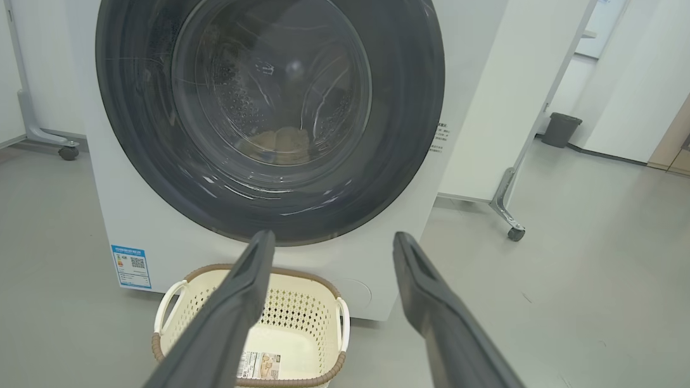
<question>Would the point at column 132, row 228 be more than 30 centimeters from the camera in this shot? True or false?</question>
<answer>true</answer>
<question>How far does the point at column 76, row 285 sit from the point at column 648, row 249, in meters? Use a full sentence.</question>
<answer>As the crow flies, the point at column 648, row 249 to the point at column 76, row 285 is 2.064 meters.</answer>
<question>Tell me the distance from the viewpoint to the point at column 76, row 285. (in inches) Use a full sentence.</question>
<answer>The camera is separated from the point at column 76, row 285 by 25.3 inches.</answer>
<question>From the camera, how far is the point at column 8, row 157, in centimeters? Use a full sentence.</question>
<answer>From the lens, the point at column 8, row 157 is about 107.8 centimeters away.</answer>
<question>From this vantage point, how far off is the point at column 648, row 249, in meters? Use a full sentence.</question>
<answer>The distance from the camera to the point at column 648, row 249 is 1.352 meters.</answer>
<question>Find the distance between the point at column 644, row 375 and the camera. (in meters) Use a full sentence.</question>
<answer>The point at column 644, row 375 lies at roughly 0.718 meters from the camera.</answer>
